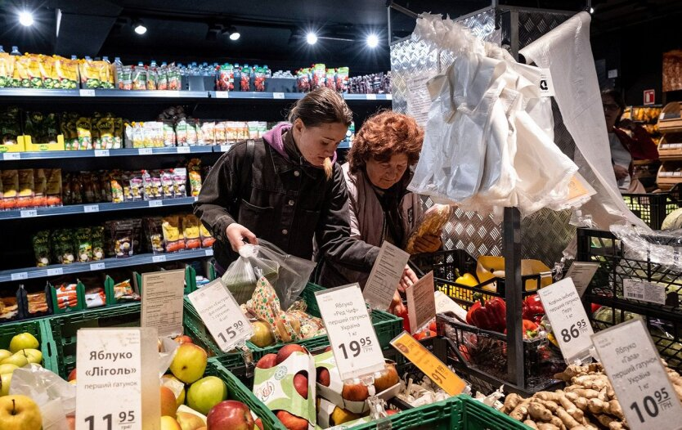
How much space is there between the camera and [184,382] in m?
1.28

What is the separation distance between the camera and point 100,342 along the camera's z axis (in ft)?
3.01

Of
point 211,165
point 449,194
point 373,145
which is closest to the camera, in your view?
point 449,194

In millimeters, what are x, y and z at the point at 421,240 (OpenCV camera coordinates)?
(345, 110, 2297)

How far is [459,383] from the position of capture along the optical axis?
3.84 feet

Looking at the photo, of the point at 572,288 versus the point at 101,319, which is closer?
the point at 572,288

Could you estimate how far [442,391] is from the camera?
1290 millimetres

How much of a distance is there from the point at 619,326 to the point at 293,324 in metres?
0.97

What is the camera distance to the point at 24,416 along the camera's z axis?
91 cm

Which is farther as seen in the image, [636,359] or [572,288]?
[572,288]

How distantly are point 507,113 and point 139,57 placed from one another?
16.1 feet

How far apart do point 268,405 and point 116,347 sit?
1.23 feet

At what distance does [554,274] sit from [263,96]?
330 cm

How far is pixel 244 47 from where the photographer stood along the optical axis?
5.76 metres

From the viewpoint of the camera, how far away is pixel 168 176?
4.41 m

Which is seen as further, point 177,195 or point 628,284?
point 177,195

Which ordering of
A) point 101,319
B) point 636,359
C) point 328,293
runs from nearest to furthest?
point 636,359
point 328,293
point 101,319

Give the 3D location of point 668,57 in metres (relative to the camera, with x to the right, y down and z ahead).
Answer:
(3.60, -1.73, 5.88)

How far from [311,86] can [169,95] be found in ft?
4.04

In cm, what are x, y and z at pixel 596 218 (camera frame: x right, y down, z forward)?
(77, 1, 162)

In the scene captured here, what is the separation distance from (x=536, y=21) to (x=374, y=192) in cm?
105

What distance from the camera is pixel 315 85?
186 inches

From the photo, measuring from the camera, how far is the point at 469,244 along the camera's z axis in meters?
2.79
